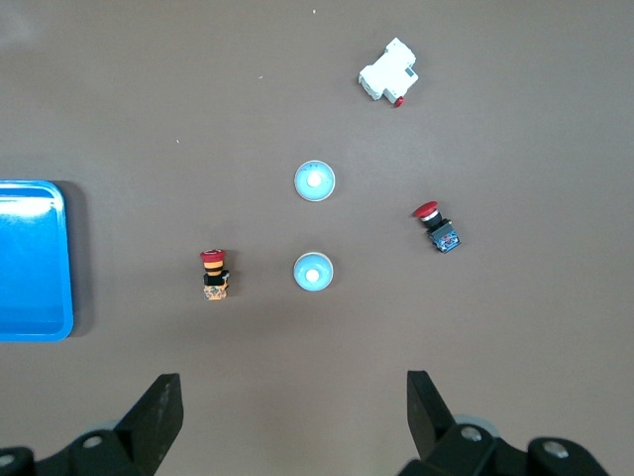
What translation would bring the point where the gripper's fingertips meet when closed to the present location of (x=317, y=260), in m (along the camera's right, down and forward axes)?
(0.008, -0.027, 0.440)

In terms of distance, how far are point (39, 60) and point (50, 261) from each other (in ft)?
1.061

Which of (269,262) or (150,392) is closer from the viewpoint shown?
(150,392)

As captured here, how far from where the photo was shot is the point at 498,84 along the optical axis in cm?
59.0

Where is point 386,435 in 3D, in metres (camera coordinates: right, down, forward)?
(0.117, 0.341, 0.663)

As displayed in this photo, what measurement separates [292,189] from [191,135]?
0.184 m

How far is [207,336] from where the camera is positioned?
651mm

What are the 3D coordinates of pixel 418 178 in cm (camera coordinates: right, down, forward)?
(15.8, -9.8, 61.0)

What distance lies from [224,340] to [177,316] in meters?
0.089

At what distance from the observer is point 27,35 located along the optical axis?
60.2 centimetres

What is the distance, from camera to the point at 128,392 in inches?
26.29

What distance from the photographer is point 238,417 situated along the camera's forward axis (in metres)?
0.667

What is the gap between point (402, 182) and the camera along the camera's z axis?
0.612m

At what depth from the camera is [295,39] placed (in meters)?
0.591

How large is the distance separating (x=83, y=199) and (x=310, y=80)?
0.420 metres

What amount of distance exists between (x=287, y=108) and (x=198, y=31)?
18.3cm

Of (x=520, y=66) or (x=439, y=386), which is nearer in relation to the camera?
(x=520, y=66)

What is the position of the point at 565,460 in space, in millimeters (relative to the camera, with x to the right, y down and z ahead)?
(59, 53, 91)

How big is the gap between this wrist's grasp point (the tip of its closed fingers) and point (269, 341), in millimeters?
503

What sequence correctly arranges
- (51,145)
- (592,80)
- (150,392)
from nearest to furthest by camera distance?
(150,392)
(592,80)
(51,145)

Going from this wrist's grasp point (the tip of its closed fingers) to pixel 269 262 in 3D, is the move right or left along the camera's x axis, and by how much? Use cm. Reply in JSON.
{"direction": "left", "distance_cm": 7.1}

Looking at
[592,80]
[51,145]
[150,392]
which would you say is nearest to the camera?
[150,392]

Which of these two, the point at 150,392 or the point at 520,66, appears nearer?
the point at 150,392

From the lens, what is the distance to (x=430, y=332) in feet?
2.095

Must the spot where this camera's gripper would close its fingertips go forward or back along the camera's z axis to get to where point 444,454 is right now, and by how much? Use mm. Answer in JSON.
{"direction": "back", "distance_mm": 67}

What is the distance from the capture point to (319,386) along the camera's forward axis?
25.80 inches

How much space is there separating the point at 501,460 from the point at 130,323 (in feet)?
2.206
